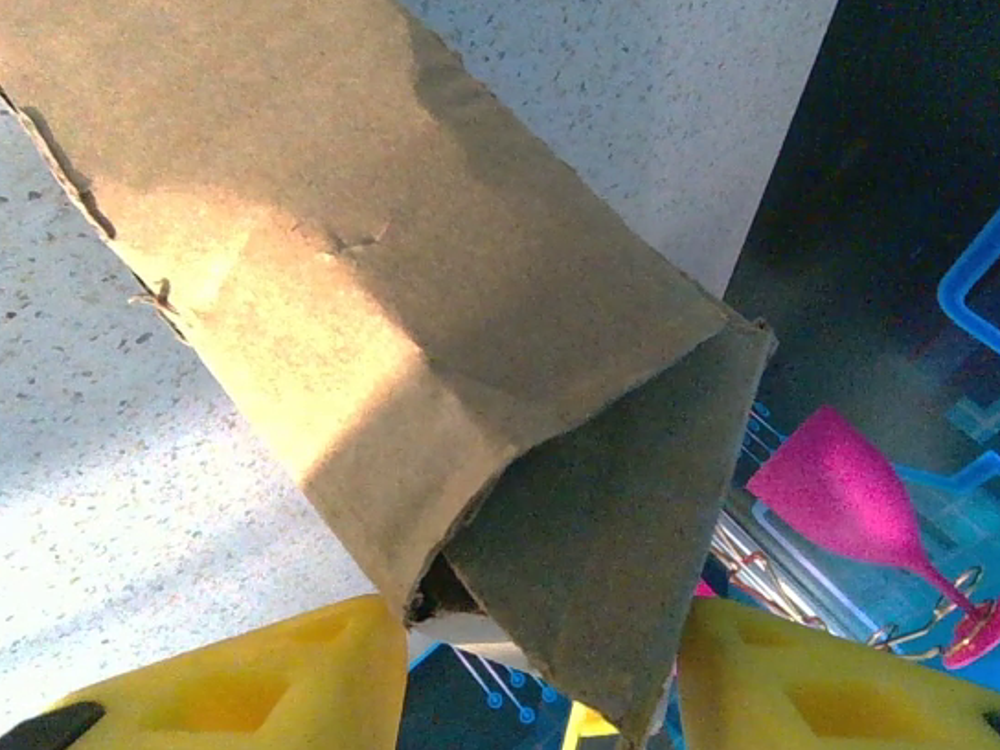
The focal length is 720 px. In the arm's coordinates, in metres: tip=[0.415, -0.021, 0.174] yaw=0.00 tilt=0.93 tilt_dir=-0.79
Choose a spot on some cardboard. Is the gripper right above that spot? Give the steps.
Cardboard: pixel (403, 287)
Going straight down, the gripper lands at: (16, 37)
Gap right in the picture ≈ 0.010 m
Gap up in the picture ≈ 0.036 m, ignoring height (the point only appears below the landing spot because of the viewpoint)
Picture right, in the arm's axes = (cos(yaw), sin(yaw)) = (cos(0.00), sin(0.00)) = (1.000, 0.000)
Picture up, in the arm's axes = (-sin(yaw), cos(yaw)) = (0.000, 1.000)
Move = gap right × picture right + gap up × picture up = 0.010 × (1.000, 0.000) + 0.036 × (0.000, 1.000) = (0.010, 0.036) m
Target = tip + move = (0.415, -0.021) + (0.010, 0.036) = (0.425, 0.015) m
Length of the move = √(0.010² + 0.036²) = 0.037 m
Lined up (within 0.02 m)? 0.037 ≥ 0.02, so no
